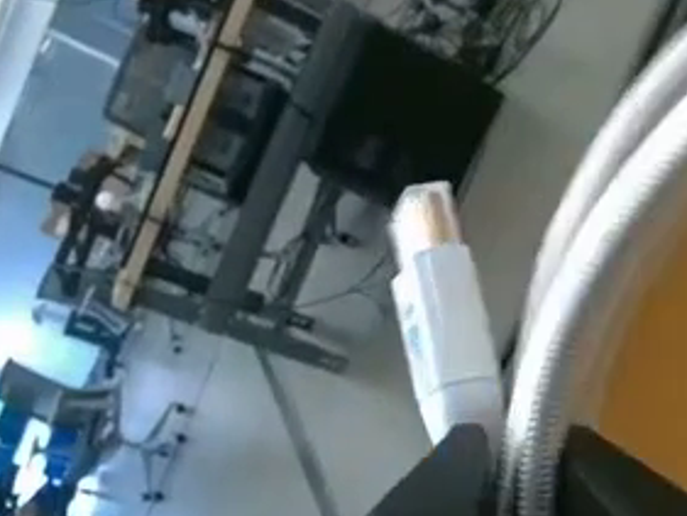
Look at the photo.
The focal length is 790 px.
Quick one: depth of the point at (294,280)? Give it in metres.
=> 2.86m
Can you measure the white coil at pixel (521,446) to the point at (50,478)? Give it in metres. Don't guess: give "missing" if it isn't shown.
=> 4.34m
